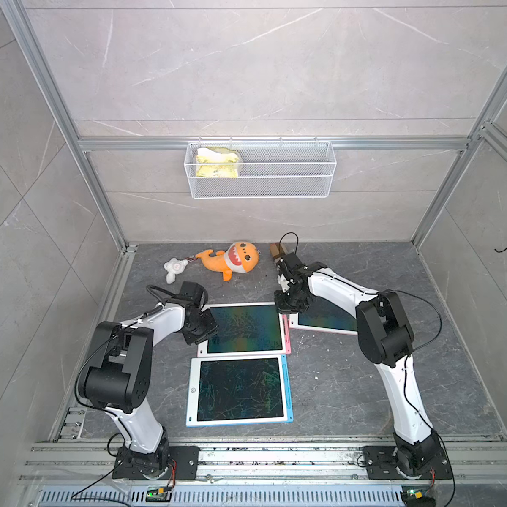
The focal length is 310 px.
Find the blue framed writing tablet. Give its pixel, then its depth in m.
(226, 390), 0.860 m
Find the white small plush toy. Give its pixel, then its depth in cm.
(173, 267), 110.0 cm
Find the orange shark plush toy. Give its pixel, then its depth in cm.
(239, 257), 107.0 cm
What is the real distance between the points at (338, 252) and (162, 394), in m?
0.797
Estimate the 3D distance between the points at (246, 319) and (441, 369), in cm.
59.8
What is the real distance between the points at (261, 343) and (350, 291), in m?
0.390
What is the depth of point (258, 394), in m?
0.854
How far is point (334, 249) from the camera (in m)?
1.216
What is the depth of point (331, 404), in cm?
84.3
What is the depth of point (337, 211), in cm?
114.8
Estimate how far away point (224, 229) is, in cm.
121.5
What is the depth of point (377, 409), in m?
0.833
